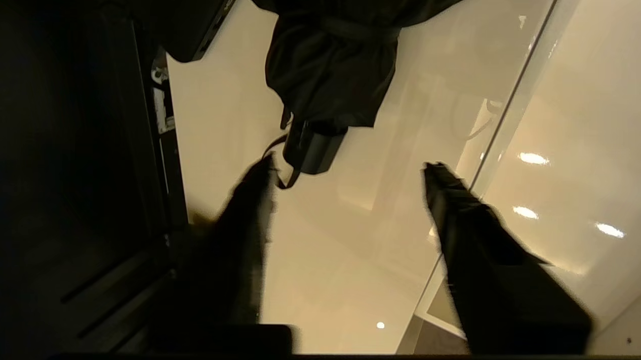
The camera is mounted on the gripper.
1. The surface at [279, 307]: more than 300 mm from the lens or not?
yep
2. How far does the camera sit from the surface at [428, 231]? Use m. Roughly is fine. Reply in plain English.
The estimated depth of the surface at [428, 231] from the camera is 0.25 m.
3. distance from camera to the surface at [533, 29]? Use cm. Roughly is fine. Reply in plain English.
The range from the camera to the surface at [533, 29] is 17 cm.
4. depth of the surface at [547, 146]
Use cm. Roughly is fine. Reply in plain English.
The estimated depth of the surface at [547, 146] from the camera is 27 cm.
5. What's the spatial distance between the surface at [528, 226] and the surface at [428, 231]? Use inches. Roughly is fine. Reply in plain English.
A straight line from the surface at [528, 226] to the surface at [428, 231] would be 5 in long.
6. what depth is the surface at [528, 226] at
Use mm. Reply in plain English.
The surface at [528, 226] sits 310 mm from the camera.
